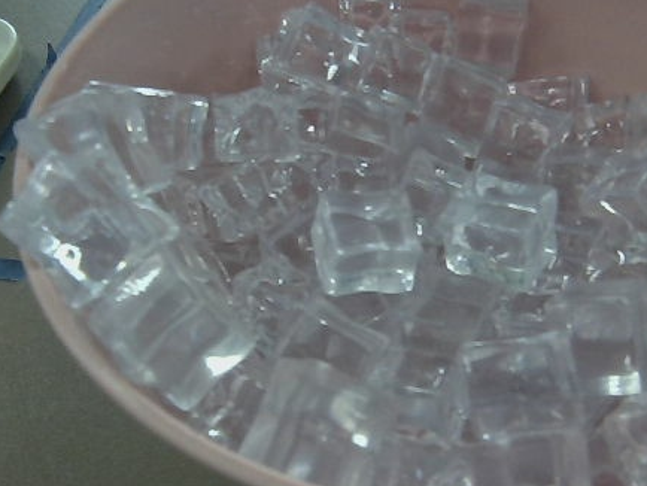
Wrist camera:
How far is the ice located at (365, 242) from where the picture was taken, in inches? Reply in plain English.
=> The camera sees the ice located at (365, 242) at a depth of 6.9 inches.
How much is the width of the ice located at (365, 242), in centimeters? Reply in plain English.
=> To fit around the ice located at (365, 242), the fingers should spread 2.7 centimeters.
